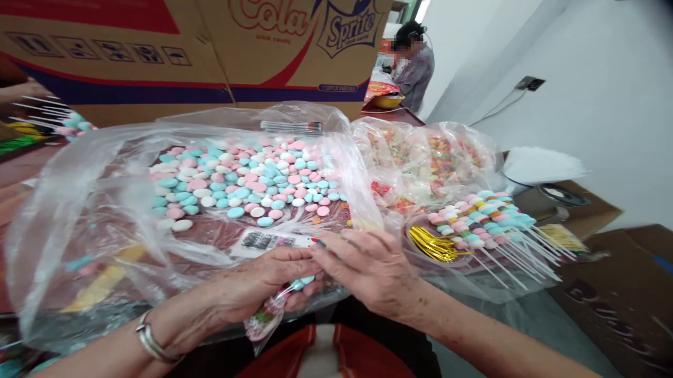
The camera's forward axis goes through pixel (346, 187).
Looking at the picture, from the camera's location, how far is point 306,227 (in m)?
0.31

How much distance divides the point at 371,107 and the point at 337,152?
0.79 m

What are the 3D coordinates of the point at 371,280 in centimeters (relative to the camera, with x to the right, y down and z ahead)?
(2.4, 11.9, 16.0)

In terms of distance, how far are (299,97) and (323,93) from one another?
7.3cm

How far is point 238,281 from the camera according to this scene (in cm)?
15.2

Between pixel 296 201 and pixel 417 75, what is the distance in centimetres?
172.9

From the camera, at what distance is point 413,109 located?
5.667 feet

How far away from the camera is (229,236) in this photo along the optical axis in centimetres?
27.4

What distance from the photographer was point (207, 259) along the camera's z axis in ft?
0.78

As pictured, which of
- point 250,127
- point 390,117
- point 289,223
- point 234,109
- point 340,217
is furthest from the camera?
point 390,117

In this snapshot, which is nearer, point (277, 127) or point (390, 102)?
point (277, 127)

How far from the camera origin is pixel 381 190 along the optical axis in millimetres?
355

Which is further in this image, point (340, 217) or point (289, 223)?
point (340, 217)

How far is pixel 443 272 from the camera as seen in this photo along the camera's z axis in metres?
0.27

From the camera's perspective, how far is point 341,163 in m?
0.34

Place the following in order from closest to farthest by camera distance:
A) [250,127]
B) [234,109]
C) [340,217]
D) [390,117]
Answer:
[340,217]
[234,109]
[250,127]
[390,117]

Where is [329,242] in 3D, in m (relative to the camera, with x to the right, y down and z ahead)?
(-0.019, 0.080, 0.182)

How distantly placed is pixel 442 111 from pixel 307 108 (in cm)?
186.3

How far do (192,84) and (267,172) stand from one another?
0.903 feet

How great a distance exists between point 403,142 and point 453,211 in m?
0.31

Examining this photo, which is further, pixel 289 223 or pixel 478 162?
pixel 478 162

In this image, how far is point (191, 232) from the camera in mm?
280

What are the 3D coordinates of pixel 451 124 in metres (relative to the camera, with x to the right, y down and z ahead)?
(0.357, -0.289, 0.562)
